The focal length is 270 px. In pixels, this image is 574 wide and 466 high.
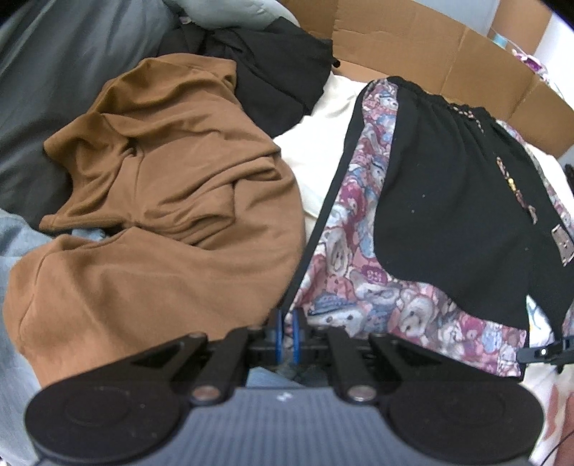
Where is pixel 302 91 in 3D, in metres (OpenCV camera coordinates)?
(0.024, -0.209, 0.313)

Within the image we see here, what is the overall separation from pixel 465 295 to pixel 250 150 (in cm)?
28.0

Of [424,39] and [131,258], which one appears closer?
[131,258]

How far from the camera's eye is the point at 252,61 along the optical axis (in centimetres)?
29.2

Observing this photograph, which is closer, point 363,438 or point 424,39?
point 363,438

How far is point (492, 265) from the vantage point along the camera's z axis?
0.270m

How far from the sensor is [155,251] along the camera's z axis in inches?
7.15

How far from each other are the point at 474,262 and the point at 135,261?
0.359 meters

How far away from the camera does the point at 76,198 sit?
0.213 metres

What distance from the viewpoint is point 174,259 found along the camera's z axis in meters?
0.182

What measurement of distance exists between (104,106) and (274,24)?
26.5cm

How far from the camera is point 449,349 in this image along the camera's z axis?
21.9cm

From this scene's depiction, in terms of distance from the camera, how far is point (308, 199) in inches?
11.09

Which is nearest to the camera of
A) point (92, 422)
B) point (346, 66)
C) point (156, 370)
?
point (92, 422)

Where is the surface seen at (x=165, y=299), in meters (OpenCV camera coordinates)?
(-0.070, 0.031, 0.145)

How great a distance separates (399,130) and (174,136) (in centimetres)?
29.9

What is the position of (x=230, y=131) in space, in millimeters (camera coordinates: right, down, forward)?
(-52, -112, 238)

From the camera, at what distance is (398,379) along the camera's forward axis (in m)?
0.062

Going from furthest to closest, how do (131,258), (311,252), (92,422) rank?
1. (311,252)
2. (131,258)
3. (92,422)

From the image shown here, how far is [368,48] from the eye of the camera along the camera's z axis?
1.508 ft

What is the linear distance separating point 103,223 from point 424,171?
0.380m

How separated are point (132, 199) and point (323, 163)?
0.218 meters

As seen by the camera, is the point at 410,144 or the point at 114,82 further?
the point at 410,144
